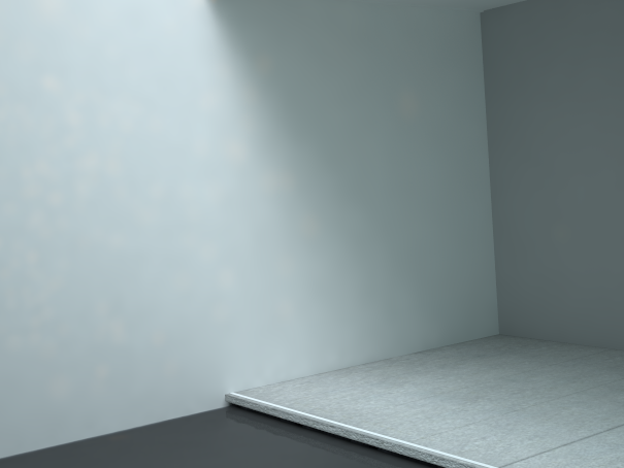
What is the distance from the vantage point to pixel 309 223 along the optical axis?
4.84 meters

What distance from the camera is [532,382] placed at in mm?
4429

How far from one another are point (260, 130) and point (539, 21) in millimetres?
1847

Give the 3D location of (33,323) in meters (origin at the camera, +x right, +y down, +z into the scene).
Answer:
(-1.20, 0.38, 3.93)

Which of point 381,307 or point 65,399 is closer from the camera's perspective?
point 65,399

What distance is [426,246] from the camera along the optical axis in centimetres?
536

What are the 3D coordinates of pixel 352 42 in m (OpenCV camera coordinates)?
(0.22, -1.06, 5.01)

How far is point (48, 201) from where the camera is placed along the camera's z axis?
3963mm

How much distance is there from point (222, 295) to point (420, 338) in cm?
138

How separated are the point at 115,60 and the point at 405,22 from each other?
187cm

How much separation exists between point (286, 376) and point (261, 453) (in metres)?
1.04

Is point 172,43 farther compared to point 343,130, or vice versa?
point 343,130

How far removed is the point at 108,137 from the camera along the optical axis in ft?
13.5

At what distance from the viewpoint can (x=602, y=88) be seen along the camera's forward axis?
5.00m

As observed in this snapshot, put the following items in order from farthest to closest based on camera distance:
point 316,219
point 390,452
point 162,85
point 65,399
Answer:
point 316,219 > point 162,85 > point 65,399 > point 390,452

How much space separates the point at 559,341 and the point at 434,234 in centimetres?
95

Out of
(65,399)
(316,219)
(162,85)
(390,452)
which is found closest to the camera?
(390,452)

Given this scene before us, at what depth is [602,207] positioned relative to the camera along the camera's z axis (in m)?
5.08

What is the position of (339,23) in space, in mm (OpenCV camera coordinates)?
(152, -1153, 4951)

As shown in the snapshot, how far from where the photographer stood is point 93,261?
4.09 m

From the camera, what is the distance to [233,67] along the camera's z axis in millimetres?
4536

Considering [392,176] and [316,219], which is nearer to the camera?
[316,219]

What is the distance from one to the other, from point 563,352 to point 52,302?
2.78m
